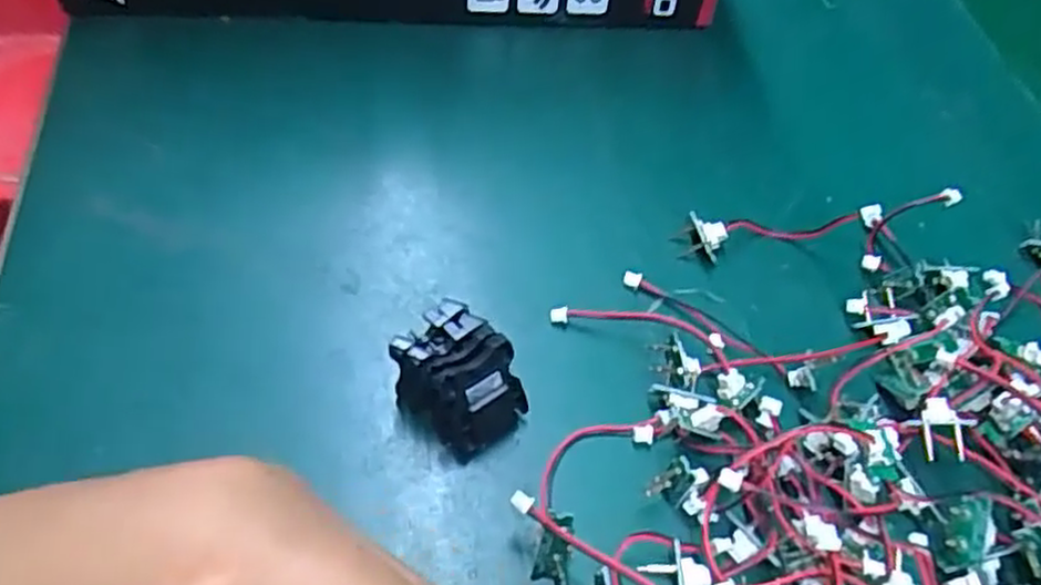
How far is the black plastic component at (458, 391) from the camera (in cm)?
20.0
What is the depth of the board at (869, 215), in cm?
25.0
